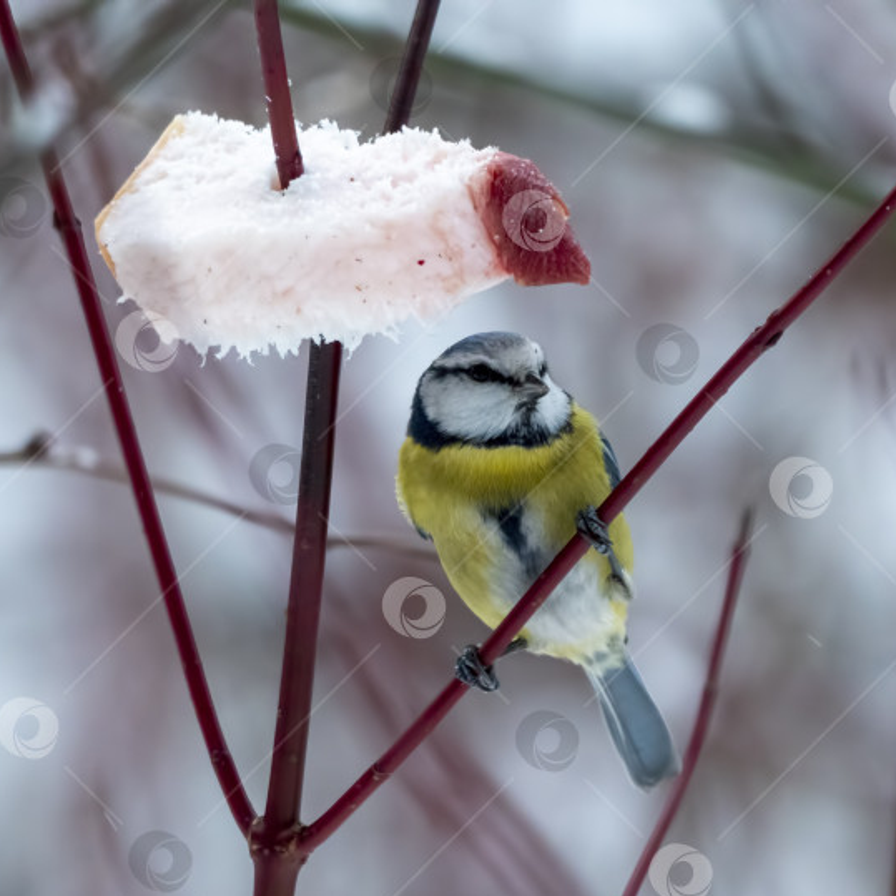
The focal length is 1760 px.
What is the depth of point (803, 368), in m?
0.532
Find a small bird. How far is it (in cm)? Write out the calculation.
Position in the image: (521, 519)
Edges: (448, 349), (650, 785)
Span in pixels = sqrt((650 - 448)^2 + (785 - 349)^2) = 481 px
Actual span ≈ 11.3 cm
Depth = focal length * actual span / span in pixels = 1760 * 11.3 / 481 = 41.3 cm
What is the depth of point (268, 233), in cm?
26.6
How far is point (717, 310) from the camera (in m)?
0.523
